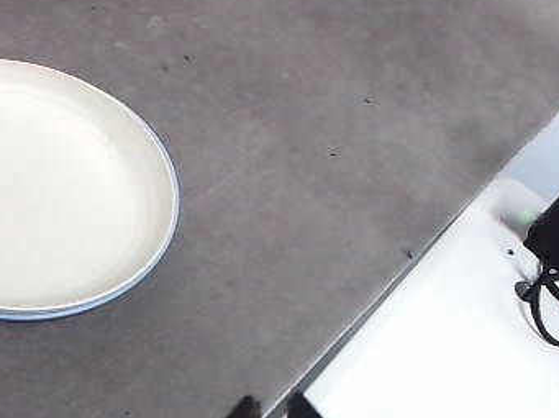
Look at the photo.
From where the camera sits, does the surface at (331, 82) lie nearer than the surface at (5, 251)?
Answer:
No
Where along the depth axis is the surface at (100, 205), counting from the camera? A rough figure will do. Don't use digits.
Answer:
Fifty-one centimetres
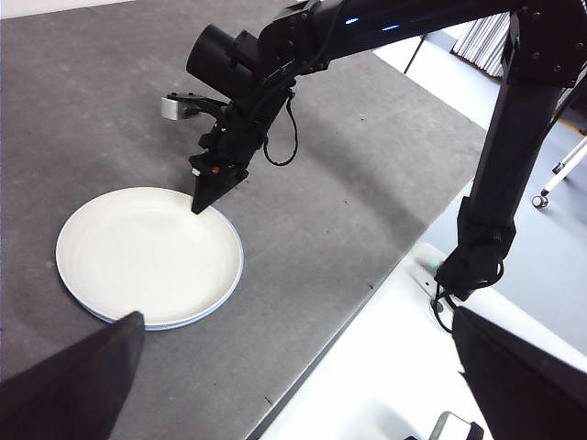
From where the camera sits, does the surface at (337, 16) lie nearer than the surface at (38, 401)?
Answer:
No
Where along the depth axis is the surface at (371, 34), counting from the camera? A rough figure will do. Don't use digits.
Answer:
Forty-two centimetres
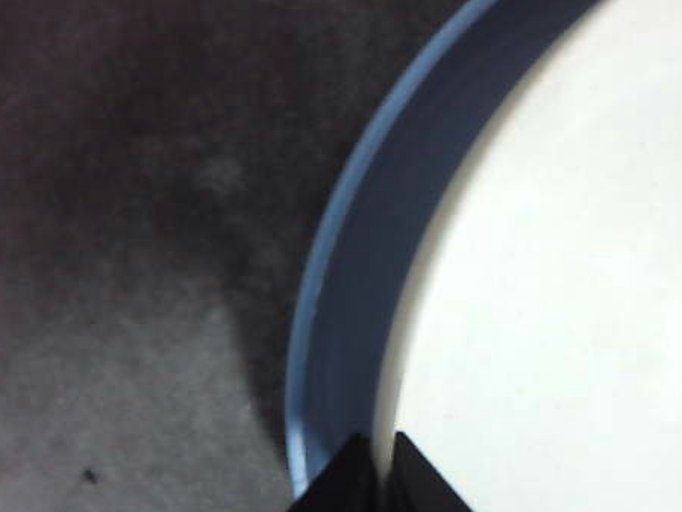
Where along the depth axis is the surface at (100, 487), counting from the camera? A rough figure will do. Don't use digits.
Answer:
Fifteen centimetres
